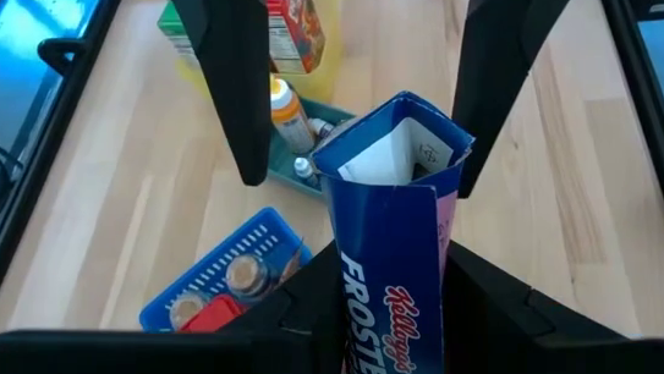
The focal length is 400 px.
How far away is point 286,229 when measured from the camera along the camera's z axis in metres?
0.366

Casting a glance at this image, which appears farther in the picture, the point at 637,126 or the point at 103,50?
the point at 103,50

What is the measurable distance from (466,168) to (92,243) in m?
0.497

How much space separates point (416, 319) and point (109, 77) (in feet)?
2.156

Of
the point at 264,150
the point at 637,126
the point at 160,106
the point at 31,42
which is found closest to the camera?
the point at 264,150

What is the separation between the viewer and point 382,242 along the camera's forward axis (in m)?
0.072

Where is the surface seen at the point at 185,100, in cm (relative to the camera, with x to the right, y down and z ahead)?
(-19.8, -11.7, 54.6)

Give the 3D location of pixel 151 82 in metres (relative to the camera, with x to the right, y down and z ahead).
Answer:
(-0.257, -0.149, 0.577)

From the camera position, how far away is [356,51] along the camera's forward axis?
1.695 feet

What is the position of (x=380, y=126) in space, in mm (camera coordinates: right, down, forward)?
(11, -13, 84)

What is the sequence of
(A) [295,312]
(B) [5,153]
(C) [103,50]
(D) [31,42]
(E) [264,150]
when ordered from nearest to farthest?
1. (A) [295,312]
2. (E) [264,150]
3. (C) [103,50]
4. (B) [5,153]
5. (D) [31,42]

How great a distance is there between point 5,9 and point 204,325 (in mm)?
3031

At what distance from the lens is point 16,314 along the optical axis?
1.505 feet

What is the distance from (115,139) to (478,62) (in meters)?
0.553

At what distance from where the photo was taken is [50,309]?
45.1cm

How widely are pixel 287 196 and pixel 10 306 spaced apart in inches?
13.35

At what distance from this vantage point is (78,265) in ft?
1.539

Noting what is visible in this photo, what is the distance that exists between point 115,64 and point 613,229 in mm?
681

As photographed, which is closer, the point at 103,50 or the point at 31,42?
the point at 103,50

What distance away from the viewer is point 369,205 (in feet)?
0.231

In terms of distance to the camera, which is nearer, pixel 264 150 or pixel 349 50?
pixel 264 150

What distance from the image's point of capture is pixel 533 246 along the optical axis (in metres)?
0.363

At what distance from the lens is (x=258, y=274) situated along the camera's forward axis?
13.81 inches
